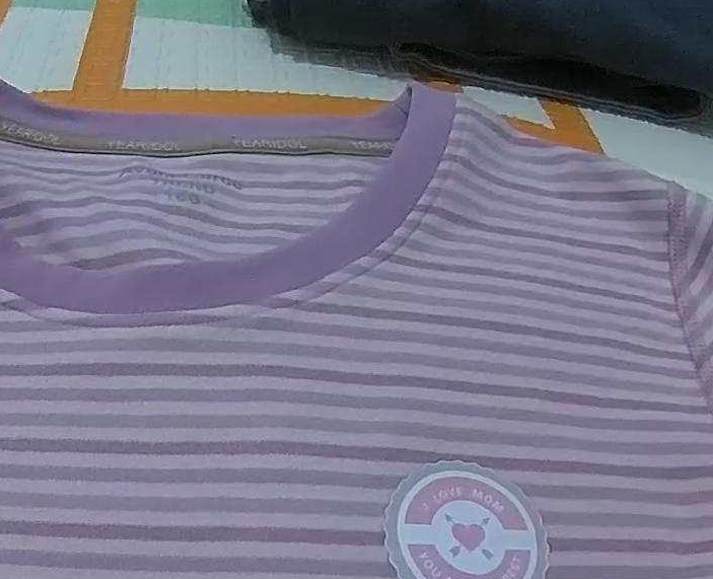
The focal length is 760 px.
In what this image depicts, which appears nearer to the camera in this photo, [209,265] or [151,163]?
[209,265]

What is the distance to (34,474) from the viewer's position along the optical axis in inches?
6.55

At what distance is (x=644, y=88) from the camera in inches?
14.80

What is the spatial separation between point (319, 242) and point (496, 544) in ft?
0.34

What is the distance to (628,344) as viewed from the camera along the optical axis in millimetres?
234

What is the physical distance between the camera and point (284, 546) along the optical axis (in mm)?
167

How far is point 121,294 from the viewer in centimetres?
20.5

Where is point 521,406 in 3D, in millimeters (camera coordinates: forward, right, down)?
(208, 47, 31)

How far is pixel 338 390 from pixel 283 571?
0.05 meters

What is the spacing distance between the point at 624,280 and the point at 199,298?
146mm

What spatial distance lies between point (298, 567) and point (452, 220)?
13.2 centimetres

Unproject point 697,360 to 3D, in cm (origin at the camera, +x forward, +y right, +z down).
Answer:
(23.6, 11.5, 1.8)

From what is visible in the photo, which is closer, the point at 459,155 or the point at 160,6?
the point at 459,155

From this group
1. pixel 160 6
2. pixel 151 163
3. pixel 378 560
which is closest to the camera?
pixel 378 560

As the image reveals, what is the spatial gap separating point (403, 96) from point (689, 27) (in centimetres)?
18.8

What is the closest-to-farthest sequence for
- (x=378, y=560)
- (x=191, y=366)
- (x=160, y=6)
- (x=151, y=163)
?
(x=378, y=560)
(x=191, y=366)
(x=151, y=163)
(x=160, y=6)

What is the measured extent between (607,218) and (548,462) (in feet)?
0.37

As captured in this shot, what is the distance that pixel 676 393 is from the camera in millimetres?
224

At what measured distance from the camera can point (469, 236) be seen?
25.2cm

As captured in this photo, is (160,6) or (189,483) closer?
(189,483)

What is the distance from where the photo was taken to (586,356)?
22.6 cm

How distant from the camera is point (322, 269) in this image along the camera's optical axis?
8.85 inches

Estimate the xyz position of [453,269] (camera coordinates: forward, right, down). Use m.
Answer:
(0.239, 0.031, -0.007)
